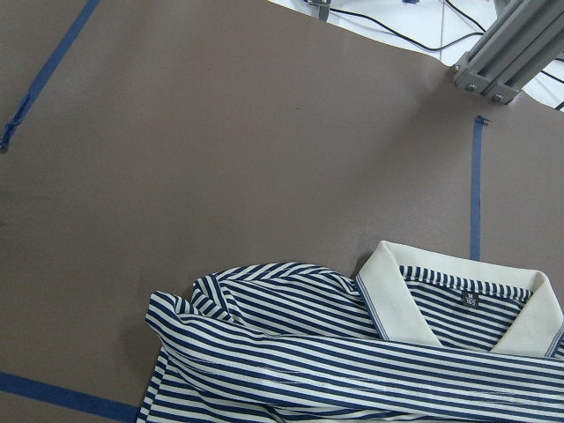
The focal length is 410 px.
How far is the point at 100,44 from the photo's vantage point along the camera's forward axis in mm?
365

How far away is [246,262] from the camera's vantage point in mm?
315

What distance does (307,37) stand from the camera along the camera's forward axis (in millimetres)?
426

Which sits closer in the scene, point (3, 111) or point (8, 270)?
point (8, 270)

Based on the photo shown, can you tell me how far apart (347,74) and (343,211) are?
156 mm

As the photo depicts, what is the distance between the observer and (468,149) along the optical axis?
412 millimetres

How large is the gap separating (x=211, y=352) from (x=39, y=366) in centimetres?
11.1

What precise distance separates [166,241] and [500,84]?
1.212 feet

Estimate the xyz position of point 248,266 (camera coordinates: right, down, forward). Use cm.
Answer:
(-2.5, 4.0, 31.1)

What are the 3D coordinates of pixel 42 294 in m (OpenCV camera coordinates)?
(-0.160, 0.054, 0.274)

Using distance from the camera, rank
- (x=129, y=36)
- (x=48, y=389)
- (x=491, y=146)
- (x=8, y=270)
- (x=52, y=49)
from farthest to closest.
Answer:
(x=491, y=146)
(x=129, y=36)
(x=52, y=49)
(x=8, y=270)
(x=48, y=389)

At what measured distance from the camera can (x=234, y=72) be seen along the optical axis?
386 millimetres

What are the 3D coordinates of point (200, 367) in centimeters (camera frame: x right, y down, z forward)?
(-4.9, 9.2, 24.6)

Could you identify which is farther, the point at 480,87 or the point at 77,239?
the point at 480,87

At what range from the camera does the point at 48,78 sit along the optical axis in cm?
34.0

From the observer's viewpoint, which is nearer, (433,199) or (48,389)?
(48,389)

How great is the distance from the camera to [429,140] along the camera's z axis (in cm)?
40.6

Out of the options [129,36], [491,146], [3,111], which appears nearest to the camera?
[3,111]

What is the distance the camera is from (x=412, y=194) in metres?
0.375

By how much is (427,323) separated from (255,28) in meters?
0.322

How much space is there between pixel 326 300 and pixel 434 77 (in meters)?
0.284

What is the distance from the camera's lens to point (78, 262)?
0.942 feet

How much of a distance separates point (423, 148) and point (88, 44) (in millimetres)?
323
